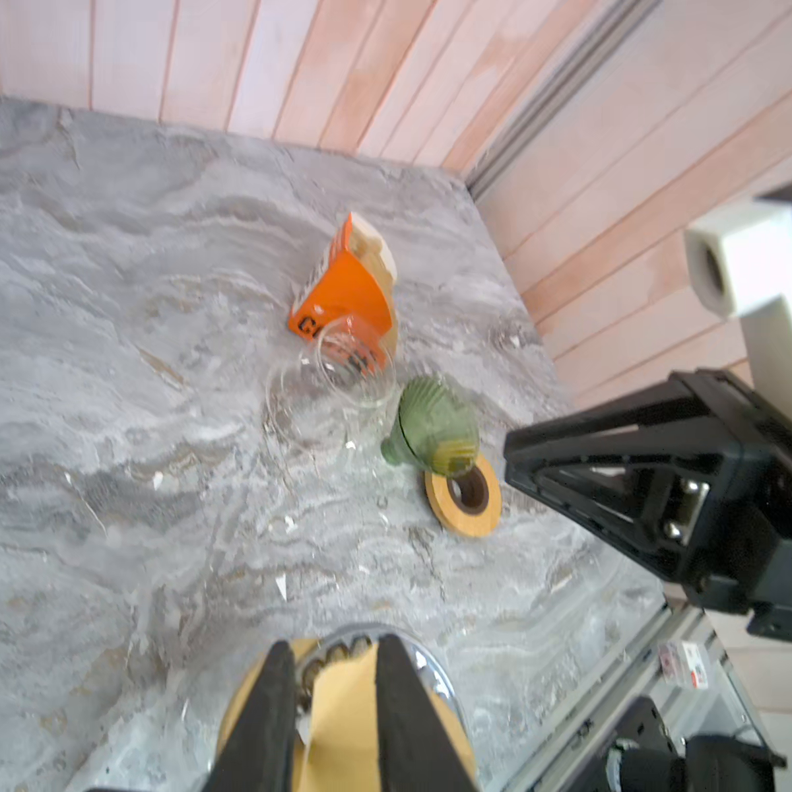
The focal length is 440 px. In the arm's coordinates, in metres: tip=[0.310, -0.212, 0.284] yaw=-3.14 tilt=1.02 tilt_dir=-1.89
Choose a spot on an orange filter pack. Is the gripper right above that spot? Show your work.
Orange filter pack: at (345, 288)
Going straight down, the gripper lands at: (151, 658)
Gap right in the picture ~ 0.112 m
Gap up in the picture ~ 0.289 m
Picture right, in the arm's axes = (cos(yaw), sin(yaw)) = (cos(-3.14), sin(-3.14)) = (-1.000, -0.002)
Picture up, in the arm's axes = (-sin(yaw), cos(yaw)) = (0.002, -1.000)
Move = gap right * picture right + gap up * picture up = 0.112 * (-1.000, -0.002) + 0.289 * (0.002, -1.000) = (-0.111, -0.289) m
Goal = tip + move = (0.310, -0.212) + (-0.111, -0.289) = (0.199, -0.501) m
Length of the move = sqrt((-0.111)**2 + (-0.289)**2) = 0.310 m
Lined up (within 0.02 m)? 0.310 >= 0.02, so no
